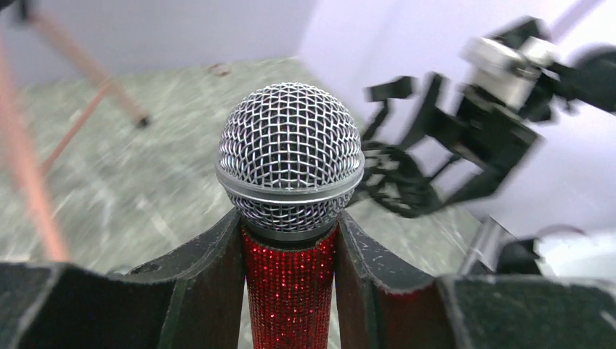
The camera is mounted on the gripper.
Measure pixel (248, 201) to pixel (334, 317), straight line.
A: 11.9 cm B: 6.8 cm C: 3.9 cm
B
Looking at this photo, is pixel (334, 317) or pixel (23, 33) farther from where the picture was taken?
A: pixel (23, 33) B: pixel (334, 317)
A
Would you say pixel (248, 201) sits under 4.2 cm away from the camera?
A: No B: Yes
A
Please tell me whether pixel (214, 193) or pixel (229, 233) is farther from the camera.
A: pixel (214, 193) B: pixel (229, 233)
A
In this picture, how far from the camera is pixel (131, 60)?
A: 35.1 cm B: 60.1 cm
B
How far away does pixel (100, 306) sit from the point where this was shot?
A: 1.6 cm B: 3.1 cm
B
